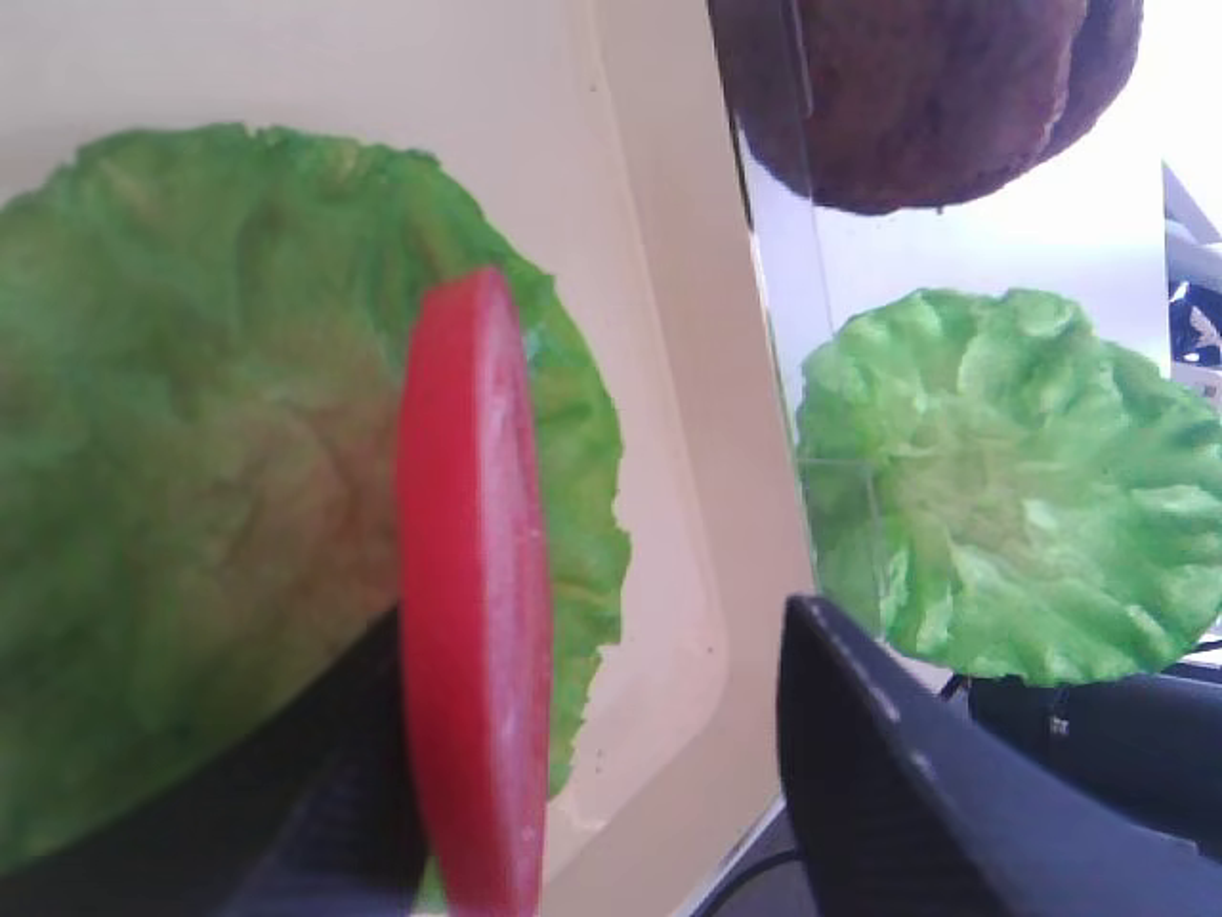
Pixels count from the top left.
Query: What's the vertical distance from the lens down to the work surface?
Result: 14.2 centimeters.
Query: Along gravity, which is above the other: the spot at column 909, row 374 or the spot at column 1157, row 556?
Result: The spot at column 1157, row 556.
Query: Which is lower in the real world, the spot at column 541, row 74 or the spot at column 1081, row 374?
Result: The spot at column 541, row 74.
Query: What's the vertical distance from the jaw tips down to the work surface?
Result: 6.3 centimeters.
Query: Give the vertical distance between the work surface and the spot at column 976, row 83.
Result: 6.8 centimeters.
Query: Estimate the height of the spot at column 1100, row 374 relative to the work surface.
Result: 7.6 centimeters.
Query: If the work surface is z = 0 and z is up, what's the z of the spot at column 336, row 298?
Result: 1.9 centimeters.
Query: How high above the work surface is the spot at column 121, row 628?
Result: 1.9 centimeters.
